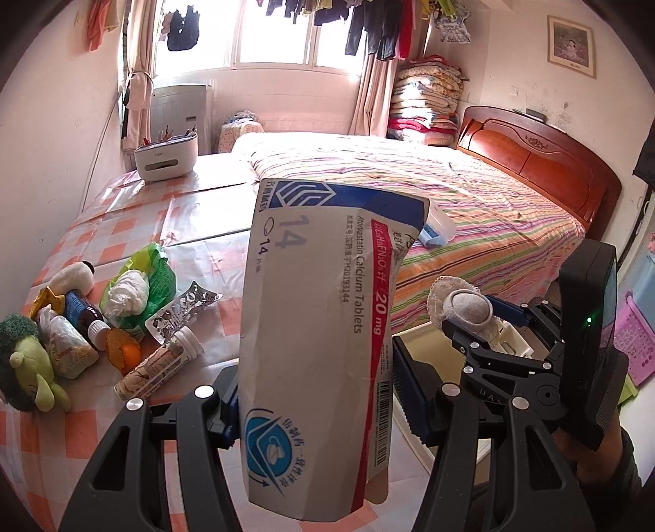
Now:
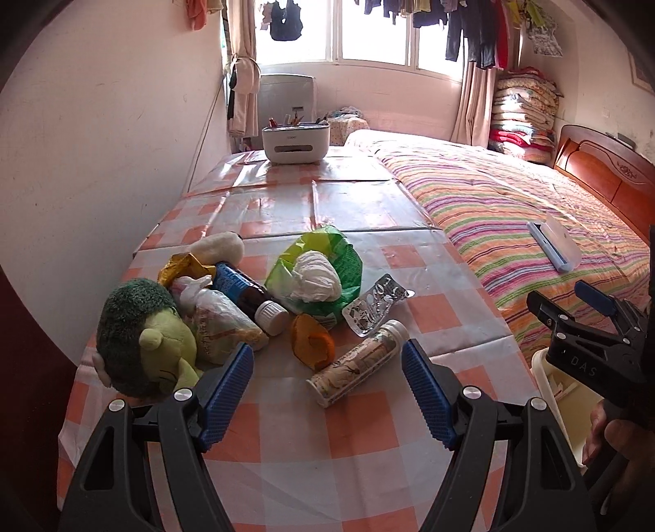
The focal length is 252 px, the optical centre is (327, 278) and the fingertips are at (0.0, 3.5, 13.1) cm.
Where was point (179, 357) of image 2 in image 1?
[36, 373]
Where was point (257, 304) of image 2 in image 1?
[89, 324]
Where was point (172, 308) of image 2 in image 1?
[34, 335]
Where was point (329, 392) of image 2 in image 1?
[126, 395]
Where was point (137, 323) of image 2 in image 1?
[10, 349]
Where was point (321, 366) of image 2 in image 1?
[125, 373]
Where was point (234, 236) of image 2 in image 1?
[82, 265]
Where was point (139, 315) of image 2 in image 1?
[11, 343]
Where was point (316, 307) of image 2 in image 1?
[127, 321]
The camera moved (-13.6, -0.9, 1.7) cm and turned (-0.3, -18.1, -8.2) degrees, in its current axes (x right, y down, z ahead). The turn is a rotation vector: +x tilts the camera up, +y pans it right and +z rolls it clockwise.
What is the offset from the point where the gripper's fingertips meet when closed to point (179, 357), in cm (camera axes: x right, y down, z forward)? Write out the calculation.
In image 1: (36, 373)
Lens distortion: too large to triangulate
Estimated depth ≈ 16.9 cm
Right of the camera ≈ -11.8 cm
Down from the camera ≈ 6.3 cm
Offset = (right, down, depth) − fingertips = (-11.8, 6.3, 16.9) − (0.0, 3.5, 13.1) = (-11.8, 2.8, 3.8) cm
Is that point where the fingertips would close? no
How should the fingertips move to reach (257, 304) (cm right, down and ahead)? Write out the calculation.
In image 1: (89, 324)
Lens distortion: too large to triangulate
Estimated depth ≈ 24.8 cm
Right of the camera ≈ -7.1 cm
Down from the camera ≈ 2.7 cm
Offset = (right, down, depth) − fingertips = (-7.1, 2.7, 24.8) − (0.0, 3.5, 13.1) = (-7.1, -0.8, 11.7) cm
Is that point where the fingertips would close? no
